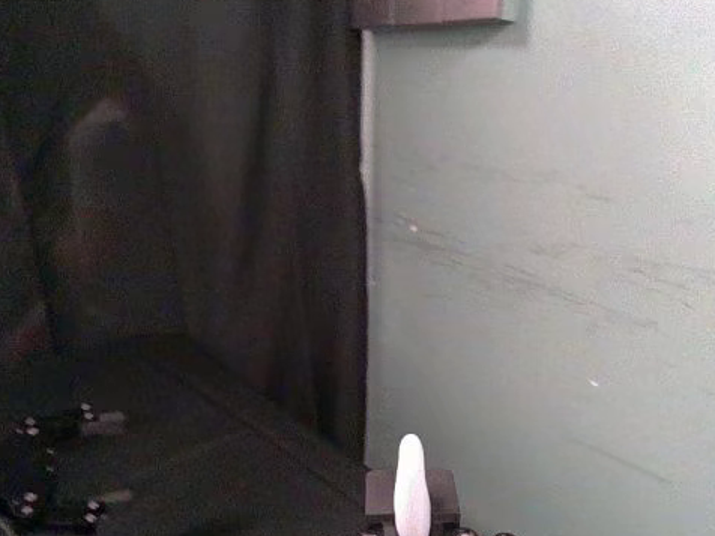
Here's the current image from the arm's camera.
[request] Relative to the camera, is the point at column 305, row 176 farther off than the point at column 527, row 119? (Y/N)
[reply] Y
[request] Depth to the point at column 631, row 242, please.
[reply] 662 mm
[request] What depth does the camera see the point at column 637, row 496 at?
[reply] 733 mm
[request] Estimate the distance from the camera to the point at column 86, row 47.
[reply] 756 mm
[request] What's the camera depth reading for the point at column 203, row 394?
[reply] 750 mm
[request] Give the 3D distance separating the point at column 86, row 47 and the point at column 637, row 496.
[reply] 902 mm
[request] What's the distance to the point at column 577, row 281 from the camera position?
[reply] 724 mm
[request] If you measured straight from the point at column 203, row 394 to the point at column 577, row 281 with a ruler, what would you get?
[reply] 488 mm
